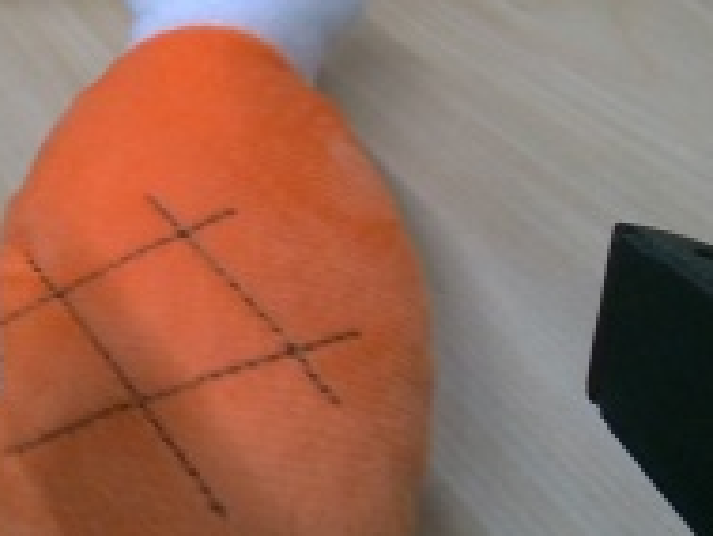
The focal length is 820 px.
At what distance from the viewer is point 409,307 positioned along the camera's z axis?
0.126m

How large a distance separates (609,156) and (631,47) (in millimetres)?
32

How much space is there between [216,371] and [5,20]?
14.5cm

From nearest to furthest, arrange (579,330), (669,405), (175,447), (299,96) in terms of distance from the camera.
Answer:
(669,405), (175,447), (299,96), (579,330)

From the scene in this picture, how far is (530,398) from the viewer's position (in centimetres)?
15.8

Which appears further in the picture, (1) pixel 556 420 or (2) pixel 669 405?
(1) pixel 556 420

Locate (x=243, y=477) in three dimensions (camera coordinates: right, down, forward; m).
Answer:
(-0.016, 0.029, 0.115)

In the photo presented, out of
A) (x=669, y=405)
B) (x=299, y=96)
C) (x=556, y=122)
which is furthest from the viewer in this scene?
(x=556, y=122)

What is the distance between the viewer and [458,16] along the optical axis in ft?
0.666

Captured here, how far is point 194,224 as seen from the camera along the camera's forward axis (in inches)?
5.06

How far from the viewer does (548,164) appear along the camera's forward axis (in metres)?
0.182

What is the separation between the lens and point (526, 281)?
16.9 cm

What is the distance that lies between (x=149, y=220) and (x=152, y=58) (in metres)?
0.034

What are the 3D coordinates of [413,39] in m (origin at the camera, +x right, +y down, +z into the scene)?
(0.013, -0.055, 0.200)

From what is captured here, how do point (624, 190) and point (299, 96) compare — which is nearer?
point (299, 96)

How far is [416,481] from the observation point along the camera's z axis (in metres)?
0.115

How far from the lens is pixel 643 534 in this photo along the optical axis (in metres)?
0.147

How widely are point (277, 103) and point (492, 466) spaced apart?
7.4 cm

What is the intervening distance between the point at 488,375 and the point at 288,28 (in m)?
0.077

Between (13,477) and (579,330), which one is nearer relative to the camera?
(13,477)

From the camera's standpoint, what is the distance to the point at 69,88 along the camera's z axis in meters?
0.198

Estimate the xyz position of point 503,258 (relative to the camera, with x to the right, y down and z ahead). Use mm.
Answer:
(28, -2, 171)
